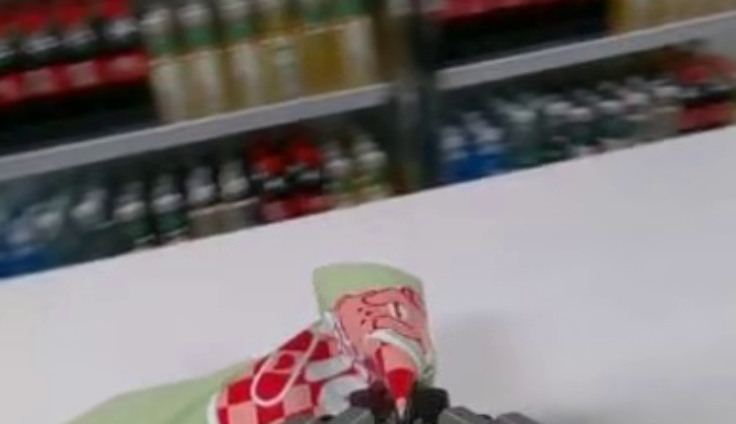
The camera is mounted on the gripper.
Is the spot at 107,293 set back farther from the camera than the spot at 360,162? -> No
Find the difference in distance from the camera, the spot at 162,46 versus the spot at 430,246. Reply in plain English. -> Approximately 0.66 m.
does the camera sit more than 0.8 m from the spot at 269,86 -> Yes
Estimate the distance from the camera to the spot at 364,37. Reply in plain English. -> The depth is 1.25 m.
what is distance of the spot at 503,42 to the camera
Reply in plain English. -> Its depth is about 1.34 m.
